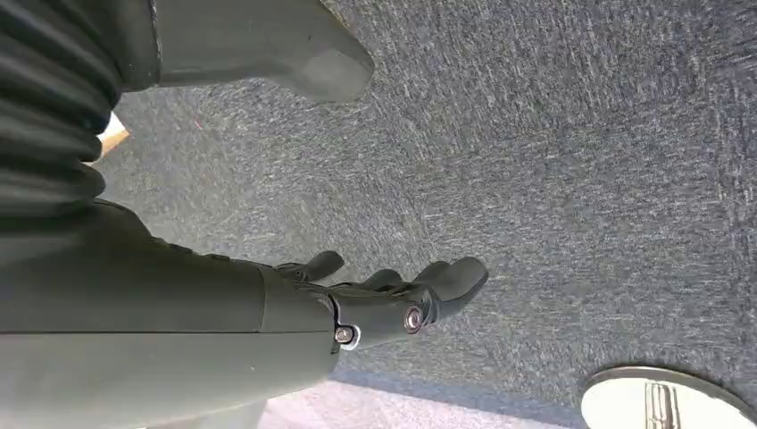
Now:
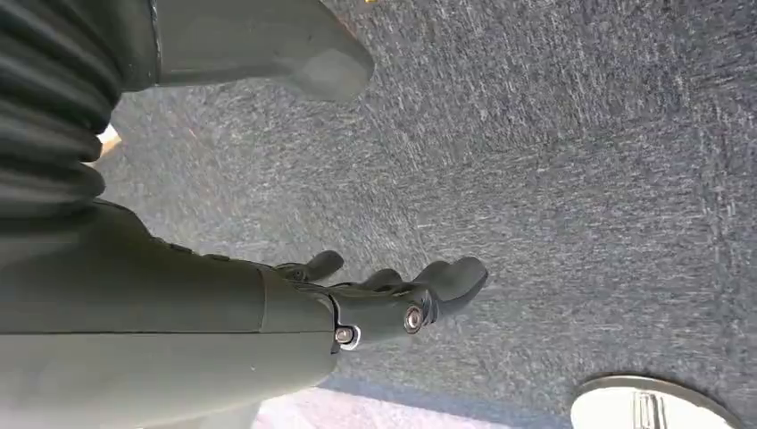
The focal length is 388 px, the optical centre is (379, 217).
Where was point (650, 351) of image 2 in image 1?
[662, 341]
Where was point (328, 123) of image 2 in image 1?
[333, 113]
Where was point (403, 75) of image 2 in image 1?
[408, 62]
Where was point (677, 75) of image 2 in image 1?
[693, 55]
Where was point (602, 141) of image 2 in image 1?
[613, 126]
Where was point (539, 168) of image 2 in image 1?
[548, 155]
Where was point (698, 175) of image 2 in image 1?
[714, 159]
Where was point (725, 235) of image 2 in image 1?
[742, 221]
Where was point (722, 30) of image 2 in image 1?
[741, 6]
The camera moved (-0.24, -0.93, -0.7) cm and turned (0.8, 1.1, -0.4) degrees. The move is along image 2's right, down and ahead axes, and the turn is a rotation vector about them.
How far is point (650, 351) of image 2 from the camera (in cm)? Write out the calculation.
Same point in image 1: (662, 341)
Lens distortion: small
With the camera's turn undone = (662, 341) rotated by (-0.8, -1.1, 0.4) degrees = (651, 347)
Shift in y = 347 − 351 = -4 px, too small to triangulate
Depth ≈ 75.3 cm
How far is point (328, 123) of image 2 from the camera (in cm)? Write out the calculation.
Same point in image 1: (333, 113)
Lens distortion: small
With the camera's turn undone = (333, 113) rotated by (-0.8, -1.1, 0.4) degrees = (326, 118)
Shift in y = 118 − 123 = -5 px, too small to triangulate
Depth ≈ 80.5 cm
